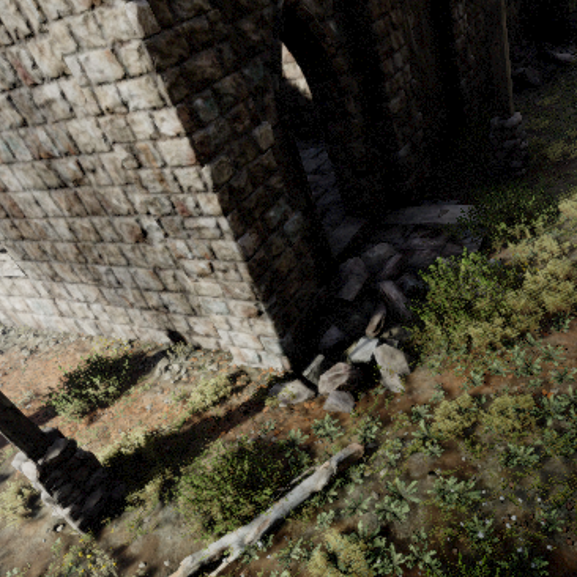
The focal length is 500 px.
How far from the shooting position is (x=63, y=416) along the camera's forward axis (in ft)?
30.2

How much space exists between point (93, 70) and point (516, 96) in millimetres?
13720

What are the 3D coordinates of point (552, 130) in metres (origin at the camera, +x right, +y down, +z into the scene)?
(6.62, -3.94, 11.93)

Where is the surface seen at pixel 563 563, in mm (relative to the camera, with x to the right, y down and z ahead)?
(2487, 2496, 4104)

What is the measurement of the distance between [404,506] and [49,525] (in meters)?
4.92

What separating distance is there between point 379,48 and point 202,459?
757cm

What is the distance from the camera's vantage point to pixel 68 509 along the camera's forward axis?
6524mm

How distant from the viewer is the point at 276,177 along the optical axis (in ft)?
23.5

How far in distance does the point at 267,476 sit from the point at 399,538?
1960 millimetres

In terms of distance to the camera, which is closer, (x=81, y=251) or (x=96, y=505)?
(x=96, y=505)

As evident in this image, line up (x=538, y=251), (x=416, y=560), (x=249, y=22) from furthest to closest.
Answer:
(x=538, y=251) > (x=249, y=22) > (x=416, y=560)

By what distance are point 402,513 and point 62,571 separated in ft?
14.0

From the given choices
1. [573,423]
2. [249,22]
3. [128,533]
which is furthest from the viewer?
[249,22]

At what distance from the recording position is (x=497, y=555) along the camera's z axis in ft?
14.4

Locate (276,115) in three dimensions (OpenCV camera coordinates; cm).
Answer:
(-11, -252, 771)

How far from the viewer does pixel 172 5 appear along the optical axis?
5694 mm

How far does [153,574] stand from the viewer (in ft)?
19.2

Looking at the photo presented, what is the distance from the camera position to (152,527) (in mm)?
6435

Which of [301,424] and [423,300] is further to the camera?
[423,300]

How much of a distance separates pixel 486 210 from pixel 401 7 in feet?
16.2

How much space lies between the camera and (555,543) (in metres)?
4.26

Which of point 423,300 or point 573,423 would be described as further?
point 423,300

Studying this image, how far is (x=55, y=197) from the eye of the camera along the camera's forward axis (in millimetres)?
8737
